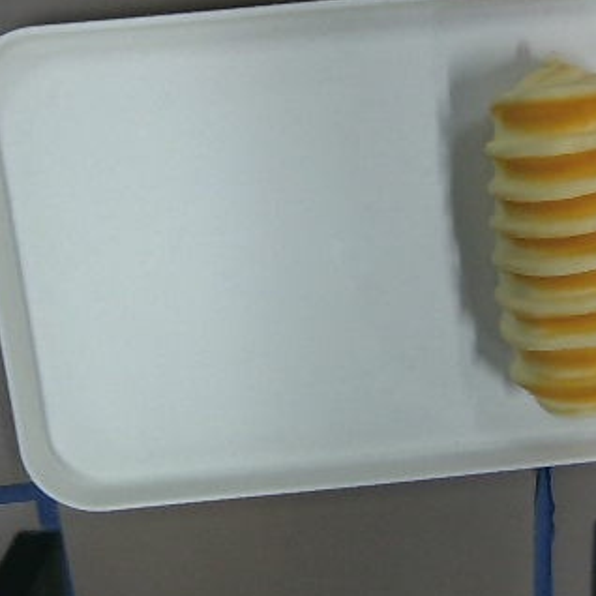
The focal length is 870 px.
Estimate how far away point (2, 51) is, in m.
0.353
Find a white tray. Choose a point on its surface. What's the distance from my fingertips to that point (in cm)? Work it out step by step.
Where the fingertips would meet: at (322, 544), depth ≈ 16.0 cm
White tray: at (231, 203), depth ≈ 37.9 cm
Forward = object depth − fingertip depth = 37.9 − 16.0 = 21.9 cm
Right of the fingertips ≈ -2.4 cm
Down from the fingertips ≈ -7.0 cm
Distance = √(forward² + right² + down²) = √(21.9² + (-2.4)² + (-7.0)²) = 23.1 cm
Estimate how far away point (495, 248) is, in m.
0.373
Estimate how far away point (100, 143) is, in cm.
36.9
